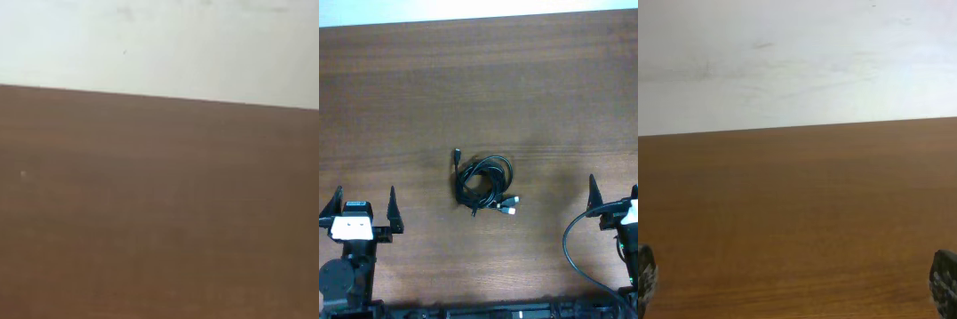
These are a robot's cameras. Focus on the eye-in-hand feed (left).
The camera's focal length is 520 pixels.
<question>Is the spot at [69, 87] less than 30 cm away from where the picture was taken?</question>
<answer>No</answer>
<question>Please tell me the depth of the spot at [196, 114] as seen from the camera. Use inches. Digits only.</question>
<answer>23.2</answer>
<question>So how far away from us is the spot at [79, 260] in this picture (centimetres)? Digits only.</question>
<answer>36.7</answer>
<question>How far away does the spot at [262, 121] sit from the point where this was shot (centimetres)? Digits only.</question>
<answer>58.2</answer>
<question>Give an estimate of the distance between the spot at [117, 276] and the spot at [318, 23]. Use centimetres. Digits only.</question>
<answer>37.5</answer>
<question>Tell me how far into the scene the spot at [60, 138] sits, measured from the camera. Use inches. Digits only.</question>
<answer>20.6</answer>
